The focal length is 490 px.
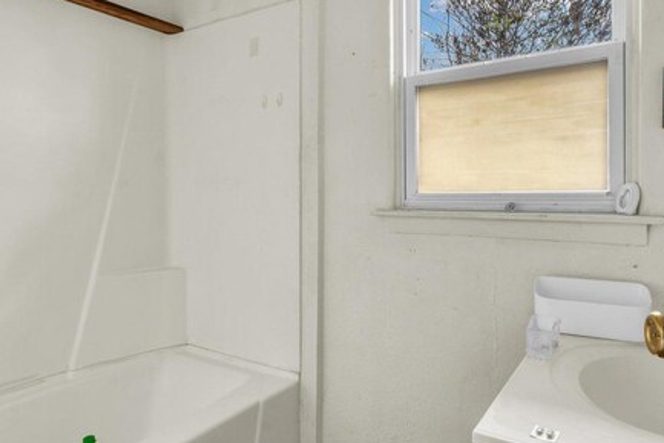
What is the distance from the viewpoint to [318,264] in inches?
82.8

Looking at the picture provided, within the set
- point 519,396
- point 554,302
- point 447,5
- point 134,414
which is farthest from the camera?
point 134,414

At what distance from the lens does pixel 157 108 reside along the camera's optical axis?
8.15ft

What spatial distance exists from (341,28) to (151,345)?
178 centimetres

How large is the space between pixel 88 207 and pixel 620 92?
2.15 meters

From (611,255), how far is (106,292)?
207 centimetres

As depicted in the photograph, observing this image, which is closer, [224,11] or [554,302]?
[554,302]

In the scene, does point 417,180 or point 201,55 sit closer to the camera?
point 417,180

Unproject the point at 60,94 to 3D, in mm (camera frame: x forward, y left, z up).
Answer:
(2057, 1216, 569)

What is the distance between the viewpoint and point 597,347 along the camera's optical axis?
142 centimetres

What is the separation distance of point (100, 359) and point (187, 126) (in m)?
1.21

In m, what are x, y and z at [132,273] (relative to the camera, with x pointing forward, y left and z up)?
(2.39, 1.00, -0.26)

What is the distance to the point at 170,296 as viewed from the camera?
250cm

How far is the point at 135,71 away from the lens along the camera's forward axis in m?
2.37

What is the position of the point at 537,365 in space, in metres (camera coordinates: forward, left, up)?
(1.30, -0.51, -0.36)

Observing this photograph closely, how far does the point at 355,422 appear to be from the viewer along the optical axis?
2082 millimetres

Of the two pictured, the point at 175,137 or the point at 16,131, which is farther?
the point at 175,137

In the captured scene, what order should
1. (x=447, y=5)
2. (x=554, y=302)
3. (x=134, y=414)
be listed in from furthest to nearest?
(x=134, y=414) → (x=447, y=5) → (x=554, y=302)

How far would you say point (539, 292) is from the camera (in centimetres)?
162

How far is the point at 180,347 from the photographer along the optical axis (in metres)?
2.52

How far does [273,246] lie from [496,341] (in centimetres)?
99

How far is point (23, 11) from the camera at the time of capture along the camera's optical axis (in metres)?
1.89

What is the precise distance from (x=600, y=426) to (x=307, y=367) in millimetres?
1332
